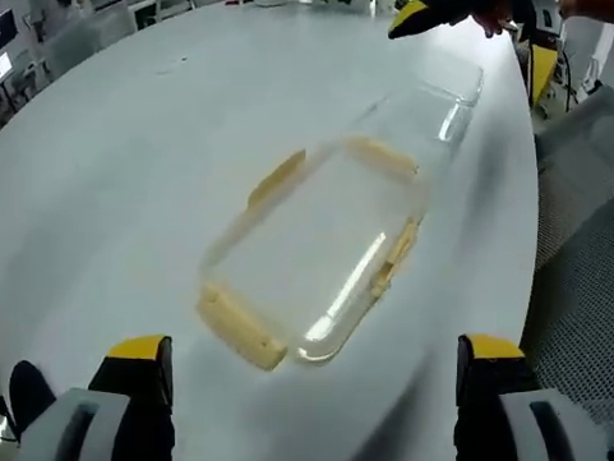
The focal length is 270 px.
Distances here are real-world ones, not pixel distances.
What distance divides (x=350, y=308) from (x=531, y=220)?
21.1 centimetres

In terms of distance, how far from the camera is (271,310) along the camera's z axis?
0.550ft

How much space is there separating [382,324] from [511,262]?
0.430 ft

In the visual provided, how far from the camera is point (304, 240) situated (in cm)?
19.6

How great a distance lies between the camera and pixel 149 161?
245 millimetres

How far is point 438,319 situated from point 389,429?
8.1cm

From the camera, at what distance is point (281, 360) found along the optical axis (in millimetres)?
150

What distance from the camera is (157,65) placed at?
0.401 metres

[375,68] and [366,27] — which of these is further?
[366,27]

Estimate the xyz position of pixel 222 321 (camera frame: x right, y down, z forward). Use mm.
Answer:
(-53, 57, 157)

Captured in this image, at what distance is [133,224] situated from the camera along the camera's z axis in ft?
0.666

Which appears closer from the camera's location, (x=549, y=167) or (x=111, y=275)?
(x=111, y=275)

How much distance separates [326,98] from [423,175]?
15.6cm

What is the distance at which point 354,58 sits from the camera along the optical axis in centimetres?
38.4

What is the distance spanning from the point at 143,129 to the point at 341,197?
0.261 meters

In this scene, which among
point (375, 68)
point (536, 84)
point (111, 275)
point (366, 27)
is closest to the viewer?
point (536, 84)

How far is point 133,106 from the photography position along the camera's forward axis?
314 millimetres

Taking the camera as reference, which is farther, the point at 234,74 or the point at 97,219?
the point at 234,74

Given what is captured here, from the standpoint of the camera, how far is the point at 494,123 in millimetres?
298

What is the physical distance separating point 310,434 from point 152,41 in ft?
2.854

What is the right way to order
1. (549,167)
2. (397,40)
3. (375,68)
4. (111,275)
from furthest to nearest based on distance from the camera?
(397,40)
(375,68)
(549,167)
(111,275)

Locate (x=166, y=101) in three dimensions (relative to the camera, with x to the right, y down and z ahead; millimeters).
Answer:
(-201, -176, 312)

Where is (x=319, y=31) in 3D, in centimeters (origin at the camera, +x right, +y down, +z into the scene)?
(2.1, -43.5, 47.7)
